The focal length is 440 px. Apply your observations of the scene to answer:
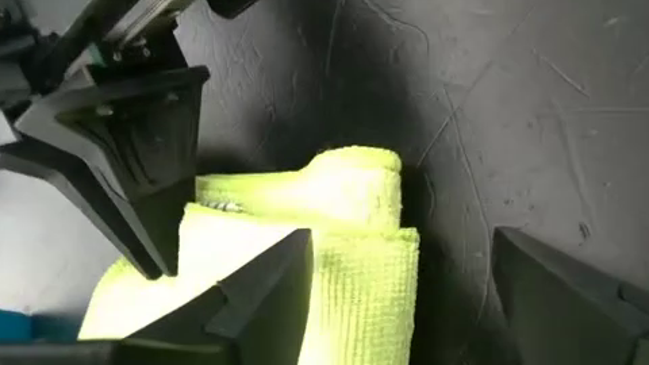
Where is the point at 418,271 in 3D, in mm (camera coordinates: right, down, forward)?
(26, 25, 120)

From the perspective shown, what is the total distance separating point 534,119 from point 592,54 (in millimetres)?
20

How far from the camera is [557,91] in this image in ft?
0.33

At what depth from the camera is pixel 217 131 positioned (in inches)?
7.77

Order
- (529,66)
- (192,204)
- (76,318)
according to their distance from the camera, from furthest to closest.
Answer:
(76,318) > (192,204) > (529,66)

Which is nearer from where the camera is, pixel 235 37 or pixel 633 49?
pixel 633 49

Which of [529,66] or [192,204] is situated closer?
[529,66]

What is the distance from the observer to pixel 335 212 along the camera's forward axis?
12.5 cm

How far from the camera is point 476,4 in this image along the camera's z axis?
12.3cm

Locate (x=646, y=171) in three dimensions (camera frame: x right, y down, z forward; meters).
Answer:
(0.068, -0.002, 0.086)

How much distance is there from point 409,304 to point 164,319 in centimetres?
6.6

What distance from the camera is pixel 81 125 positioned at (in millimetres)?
149

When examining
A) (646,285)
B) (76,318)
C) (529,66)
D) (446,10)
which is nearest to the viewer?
(646,285)

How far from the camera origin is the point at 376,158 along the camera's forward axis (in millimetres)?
123

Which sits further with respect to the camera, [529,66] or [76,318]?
[76,318]

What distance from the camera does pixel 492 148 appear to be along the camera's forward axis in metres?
0.11

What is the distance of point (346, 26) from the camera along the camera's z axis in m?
0.16

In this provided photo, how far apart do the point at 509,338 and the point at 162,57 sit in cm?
14.6

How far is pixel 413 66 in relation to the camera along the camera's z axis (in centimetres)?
13.3

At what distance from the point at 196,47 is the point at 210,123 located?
50 millimetres

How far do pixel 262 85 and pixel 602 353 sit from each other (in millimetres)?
152

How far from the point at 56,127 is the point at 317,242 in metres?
0.09

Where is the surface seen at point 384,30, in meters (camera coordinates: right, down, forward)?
(0.020, -0.051, 0.145)
